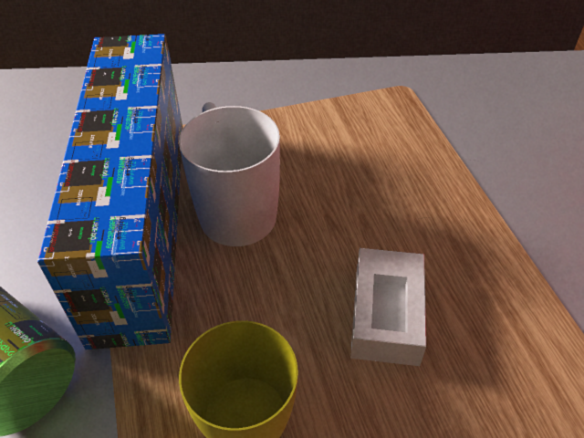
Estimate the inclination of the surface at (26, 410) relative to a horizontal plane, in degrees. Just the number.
90
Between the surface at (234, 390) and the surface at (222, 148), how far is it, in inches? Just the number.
7.4
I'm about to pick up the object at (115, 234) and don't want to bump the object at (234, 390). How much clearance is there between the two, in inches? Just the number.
1.7
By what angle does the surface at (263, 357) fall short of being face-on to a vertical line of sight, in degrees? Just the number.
82
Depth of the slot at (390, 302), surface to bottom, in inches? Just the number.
0.4
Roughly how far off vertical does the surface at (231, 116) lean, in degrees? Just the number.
0
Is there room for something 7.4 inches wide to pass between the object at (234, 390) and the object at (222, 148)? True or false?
False
